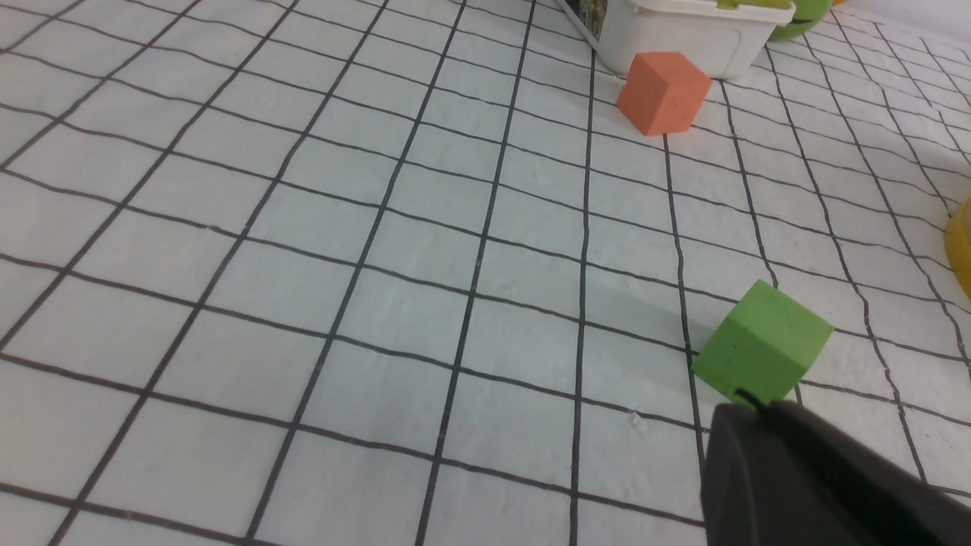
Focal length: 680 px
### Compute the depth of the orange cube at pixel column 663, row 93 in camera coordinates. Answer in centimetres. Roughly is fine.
About 38 cm from the camera.

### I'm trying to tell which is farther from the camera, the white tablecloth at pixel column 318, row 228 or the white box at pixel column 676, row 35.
The white box is the farther one.

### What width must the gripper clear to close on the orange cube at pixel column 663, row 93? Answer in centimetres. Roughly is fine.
About 5 cm, judging by the image.

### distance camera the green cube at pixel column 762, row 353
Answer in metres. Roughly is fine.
Approximately 0.25 m.

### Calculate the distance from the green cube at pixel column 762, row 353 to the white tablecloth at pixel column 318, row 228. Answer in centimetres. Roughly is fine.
Somewhere around 18 cm.

